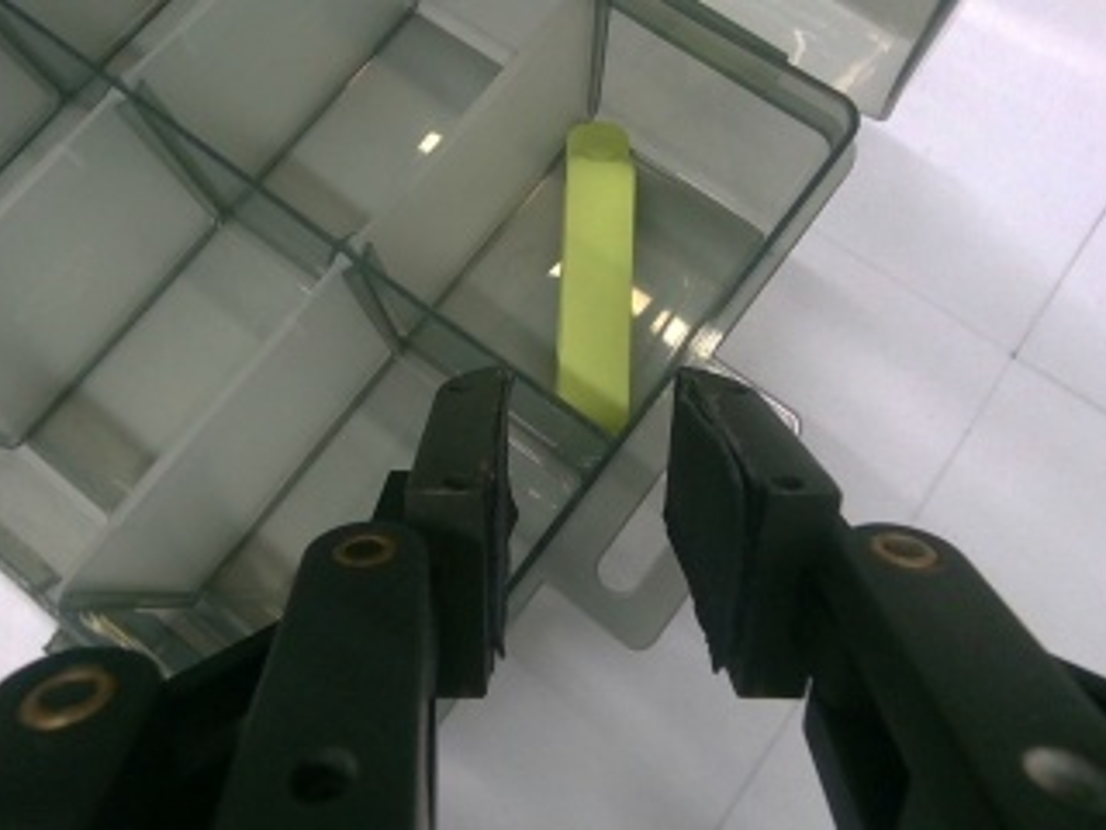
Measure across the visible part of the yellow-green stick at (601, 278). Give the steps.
Real size ~ 1.3 cm
Edge pixels: (561, 278), (630, 278)
Size in the image = 630 - 561 = 69 px
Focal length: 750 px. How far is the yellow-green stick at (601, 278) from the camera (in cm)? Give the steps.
Distance from the camera = focal length * real size / size in the image = 750 * 1.3 / 69 = 14.1 cm
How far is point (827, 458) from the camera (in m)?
0.143
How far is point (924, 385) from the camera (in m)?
0.145
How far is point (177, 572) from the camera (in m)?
0.127
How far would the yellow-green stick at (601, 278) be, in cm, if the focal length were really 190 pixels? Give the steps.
Distance from the camera = focal length * real size / size in the image = 190 * 1.3 / 69 = 3.6 cm
